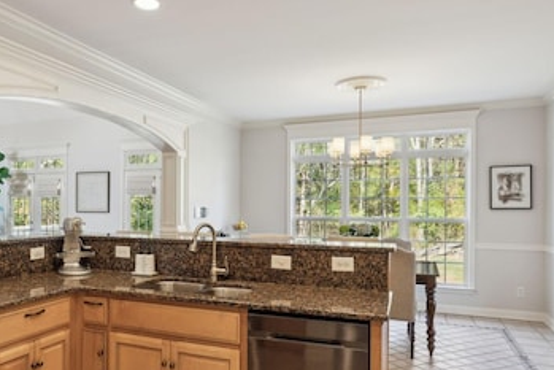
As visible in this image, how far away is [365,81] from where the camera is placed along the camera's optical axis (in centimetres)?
483

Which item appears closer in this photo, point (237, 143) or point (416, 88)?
point (416, 88)

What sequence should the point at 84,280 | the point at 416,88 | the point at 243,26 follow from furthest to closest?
the point at 416,88
the point at 243,26
the point at 84,280

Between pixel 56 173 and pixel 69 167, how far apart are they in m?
0.30

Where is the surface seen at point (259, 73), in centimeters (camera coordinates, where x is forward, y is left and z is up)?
(466, 20, 110)

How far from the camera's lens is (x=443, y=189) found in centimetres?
651

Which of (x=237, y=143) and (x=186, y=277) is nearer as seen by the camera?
(x=186, y=277)

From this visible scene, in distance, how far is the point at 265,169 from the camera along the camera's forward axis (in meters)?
7.13

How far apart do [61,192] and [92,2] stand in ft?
16.1

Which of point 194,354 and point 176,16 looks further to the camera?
point 176,16

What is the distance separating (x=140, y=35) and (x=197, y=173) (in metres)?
2.51

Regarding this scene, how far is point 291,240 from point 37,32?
234cm

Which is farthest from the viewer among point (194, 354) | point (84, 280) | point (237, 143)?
point (237, 143)

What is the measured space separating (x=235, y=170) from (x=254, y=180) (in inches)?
13.7

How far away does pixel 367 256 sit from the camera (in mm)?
2733

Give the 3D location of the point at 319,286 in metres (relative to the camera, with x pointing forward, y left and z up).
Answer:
(2.77, -0.24, -0.61)

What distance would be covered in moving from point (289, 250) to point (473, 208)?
418cm

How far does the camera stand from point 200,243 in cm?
307

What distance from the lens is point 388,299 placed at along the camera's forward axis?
8.18ft

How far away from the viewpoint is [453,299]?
20.6 feet

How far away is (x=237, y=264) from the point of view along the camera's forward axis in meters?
2.97

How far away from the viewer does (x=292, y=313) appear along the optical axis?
7.29 ft

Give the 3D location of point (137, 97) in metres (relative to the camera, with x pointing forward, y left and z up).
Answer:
(4.62, 1.44, 0.89)
